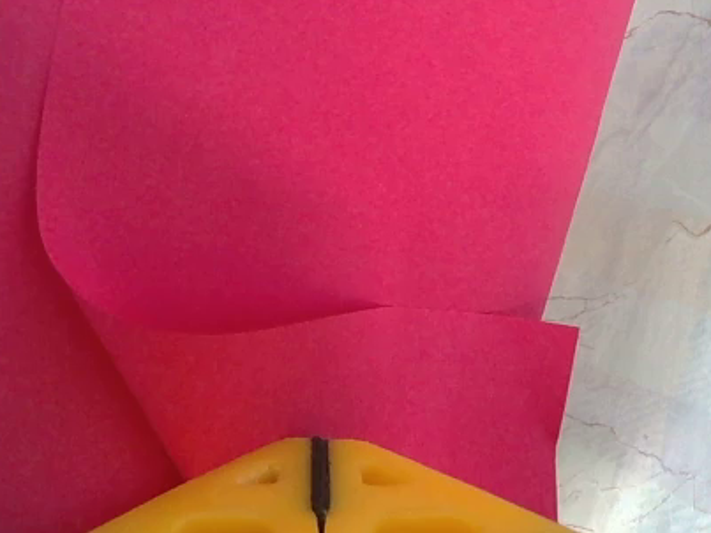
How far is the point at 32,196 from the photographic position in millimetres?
61

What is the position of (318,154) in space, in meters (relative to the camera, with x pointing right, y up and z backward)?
(-0.005, 0.014, -0.083)

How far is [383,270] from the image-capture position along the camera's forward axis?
97 mm

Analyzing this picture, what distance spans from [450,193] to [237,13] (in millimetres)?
45

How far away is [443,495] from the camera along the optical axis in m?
0.076

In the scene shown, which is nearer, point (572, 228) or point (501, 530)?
point (501, 530)

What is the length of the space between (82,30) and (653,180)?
0.417 feet

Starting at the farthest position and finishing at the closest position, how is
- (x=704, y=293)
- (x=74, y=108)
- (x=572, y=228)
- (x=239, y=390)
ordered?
(x=704, y=293) → (x=572, y=228) → (x=239, y=390) → (x=74, y=108)

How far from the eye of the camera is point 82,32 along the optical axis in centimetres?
6.0

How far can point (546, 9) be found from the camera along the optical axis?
107mm

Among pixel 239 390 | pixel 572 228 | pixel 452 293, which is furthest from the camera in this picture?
pixel 572 228

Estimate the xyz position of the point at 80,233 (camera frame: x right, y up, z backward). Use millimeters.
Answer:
(-27, 3, -65)

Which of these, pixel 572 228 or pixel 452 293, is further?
pixel 572 228

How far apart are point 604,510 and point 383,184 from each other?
12.6 cm

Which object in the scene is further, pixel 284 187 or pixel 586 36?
pixel 586 36

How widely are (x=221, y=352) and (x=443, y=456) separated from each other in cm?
4.8

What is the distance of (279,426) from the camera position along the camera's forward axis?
0.090m

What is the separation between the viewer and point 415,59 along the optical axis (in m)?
0.090

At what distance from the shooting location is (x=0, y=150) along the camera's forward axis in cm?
5.8

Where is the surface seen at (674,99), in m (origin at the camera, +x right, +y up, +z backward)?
(0.068, 0.036, -0.148)

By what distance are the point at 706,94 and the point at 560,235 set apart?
0.207 ft

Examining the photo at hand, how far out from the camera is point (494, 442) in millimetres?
122
